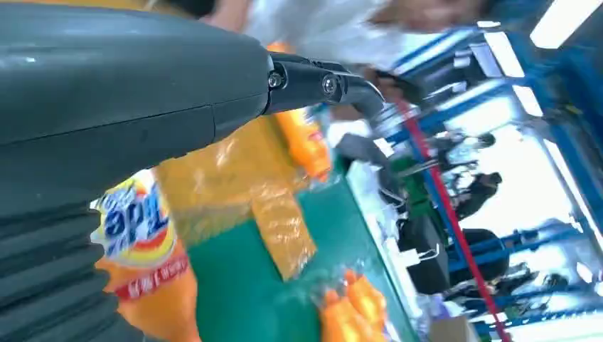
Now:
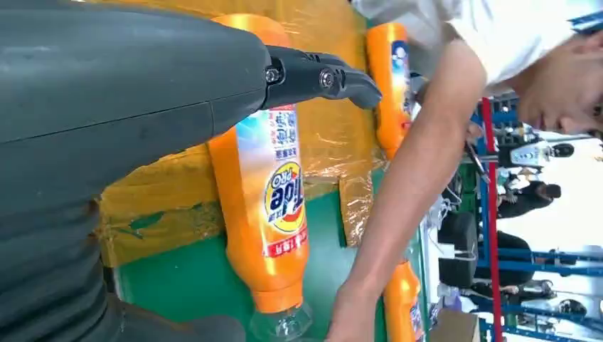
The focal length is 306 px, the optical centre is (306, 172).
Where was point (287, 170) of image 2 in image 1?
[125, 189]
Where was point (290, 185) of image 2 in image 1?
[136, 206]
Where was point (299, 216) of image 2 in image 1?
[161, 244]
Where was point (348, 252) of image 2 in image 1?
[288, 285]
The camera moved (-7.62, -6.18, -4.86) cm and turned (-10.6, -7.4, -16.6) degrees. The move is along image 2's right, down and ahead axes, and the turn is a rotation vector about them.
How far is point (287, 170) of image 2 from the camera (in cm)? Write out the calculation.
Same point in image 1: (125, 189)
Lens distortion: small
Corrected for the turn = (125, 189) rotated by (10.6, 7.4, 16.6) degrees = (182, 89)
Shift in x = 182 - 287 = -105 px
Pixels from centre = 182 - 306 = -124 px
Depth = (focal length × move right - pixels from centre × move ahead) / shift = (306 × (-7.62) - (-124) × (-4.86)) / (-105) = (-2331.72 - 602.64) / (-105) = -2934.36 / (-105) = 27.9 cm
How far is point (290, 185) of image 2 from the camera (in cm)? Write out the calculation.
Same point in image 1: (136, 206)
Lens distortion: small
Corrected for the turn = (136, 206) rotated by (10.6, 7.4, 16.6) degrees = (188, 108)
Shift in x = 188 - 290 = -102 px
Pixels from centre = 188 - 306 = -118 px
Depth = (focal length × move right - pixels from centre × move ahead) / shift = (306 × (-7.62) - (-118) × (-4.86)) / (-102) = (-2331.72 - 573.48) / (-102) = -2905.2 / (-102) = 28.5 cm
